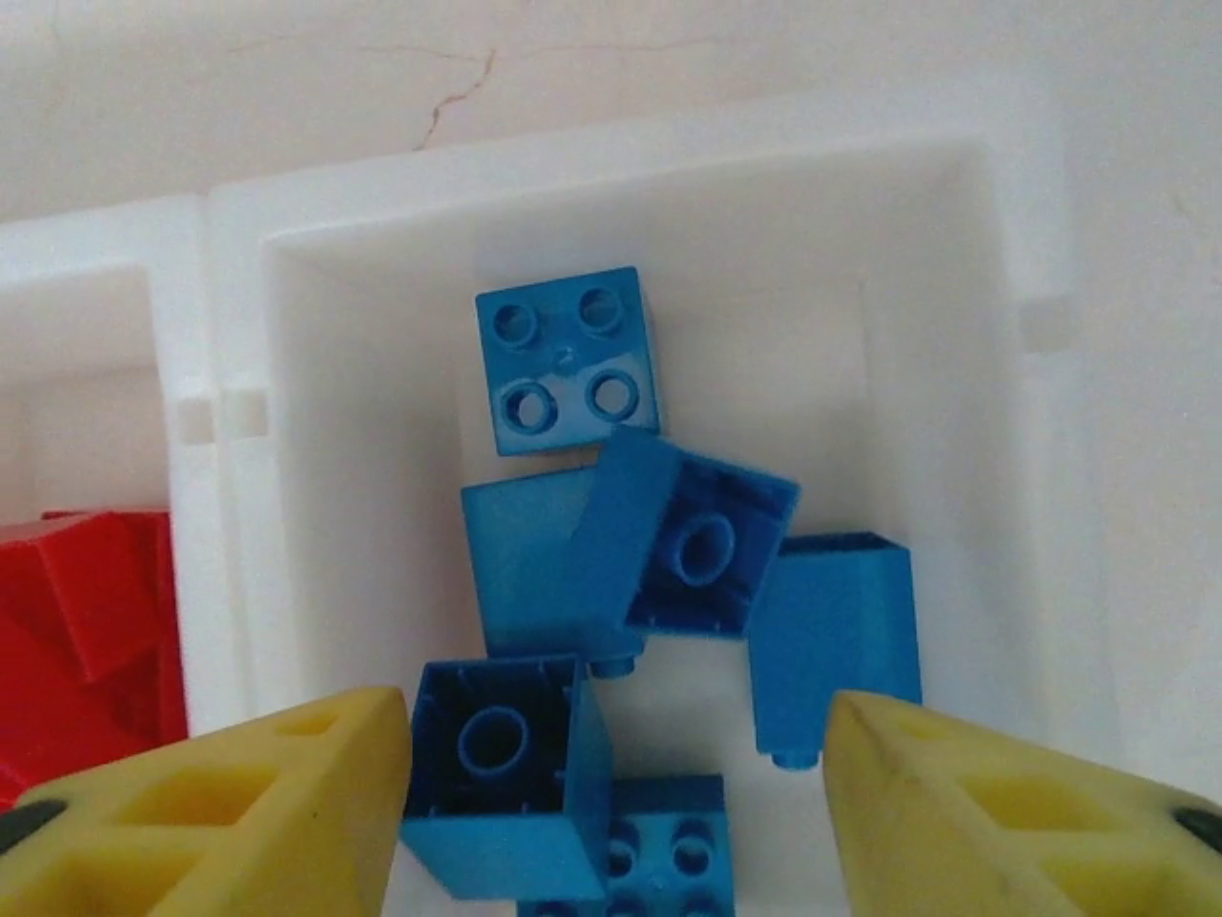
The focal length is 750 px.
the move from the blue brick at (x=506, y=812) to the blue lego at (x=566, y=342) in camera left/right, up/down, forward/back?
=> right by 1.0 centimeters, up by 8.3 centimeters, forward by 1.2 centimeters
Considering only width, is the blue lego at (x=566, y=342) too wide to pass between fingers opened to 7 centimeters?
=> no
